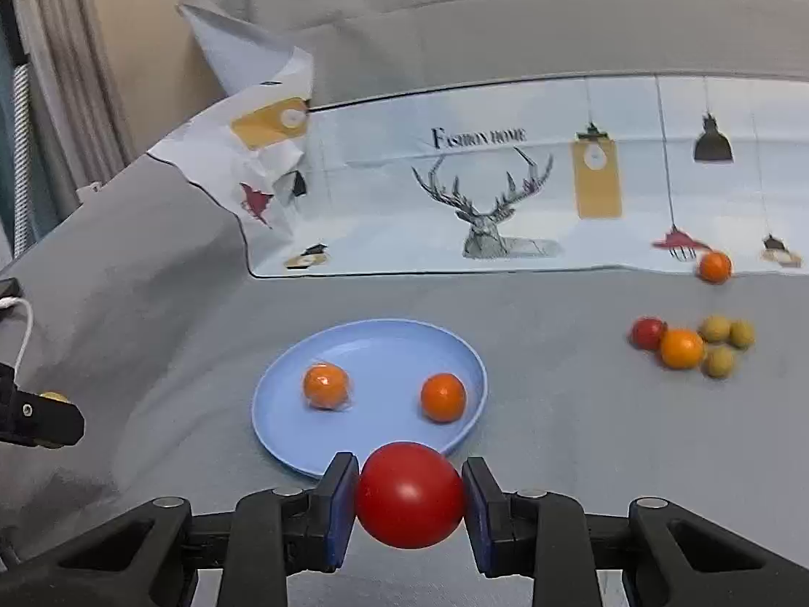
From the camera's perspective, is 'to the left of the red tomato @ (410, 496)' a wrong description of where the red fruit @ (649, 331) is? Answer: yes
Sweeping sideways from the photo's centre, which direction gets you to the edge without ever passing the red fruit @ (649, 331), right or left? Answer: left
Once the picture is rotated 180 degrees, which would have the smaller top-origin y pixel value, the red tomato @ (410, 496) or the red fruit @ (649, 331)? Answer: the red tomato
